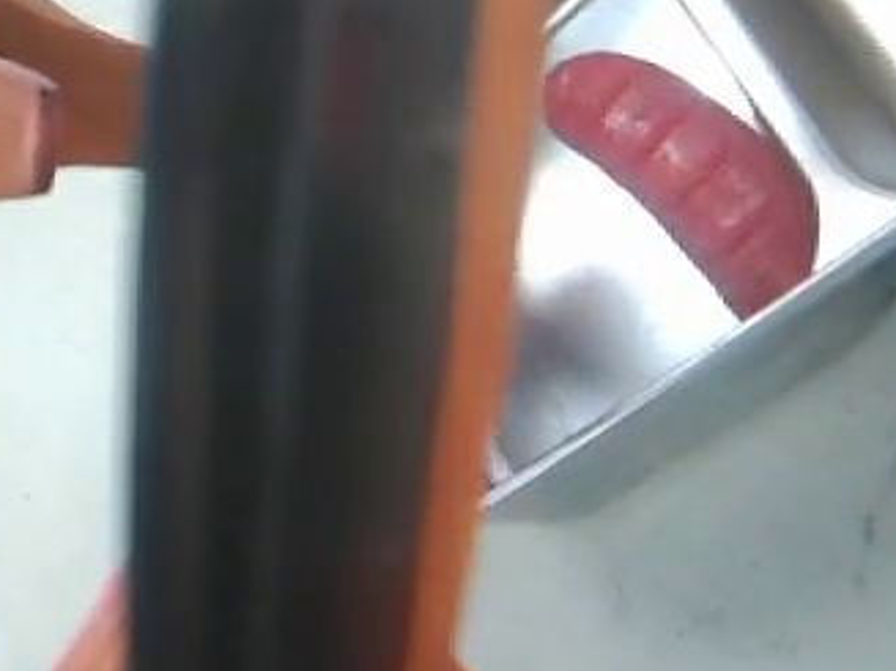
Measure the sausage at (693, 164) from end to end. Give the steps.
Actual size ≈ 7.0 cm
Edge pixels: (585, 56), (807, 278)
Apparent size = √((807 - 585)² + (278 - 56)²) = 314 px
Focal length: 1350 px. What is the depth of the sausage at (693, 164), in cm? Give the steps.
Distance from the camera = focal length × actual size / apparent size = 1350 × 7.0 / 314 = 30.1 cm
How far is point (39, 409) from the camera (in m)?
0.515
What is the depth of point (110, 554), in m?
0.461
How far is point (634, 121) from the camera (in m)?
0.297
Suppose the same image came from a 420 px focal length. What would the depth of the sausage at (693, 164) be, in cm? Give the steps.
Distance from the camera = focal length × actual size / apparent size = 420 × 7.0 / 314 = 9.4 cm
